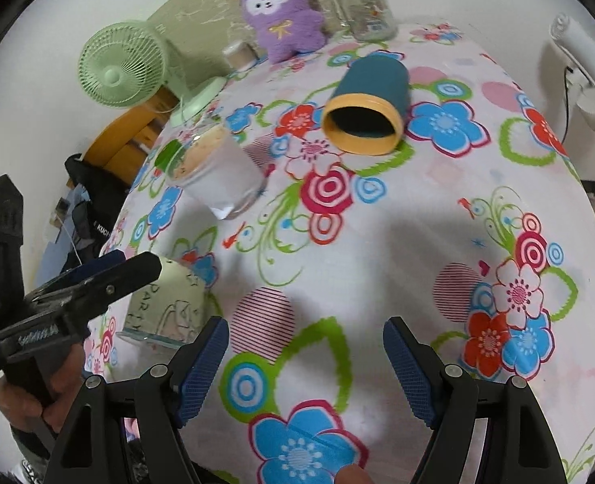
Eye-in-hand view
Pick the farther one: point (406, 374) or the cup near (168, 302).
the cup near (168, 302)
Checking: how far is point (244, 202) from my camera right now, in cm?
approx. 22.7cm
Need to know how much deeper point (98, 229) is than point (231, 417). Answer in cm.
approx. 63.7cm
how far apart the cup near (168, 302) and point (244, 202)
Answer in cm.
approx. 11.2cm
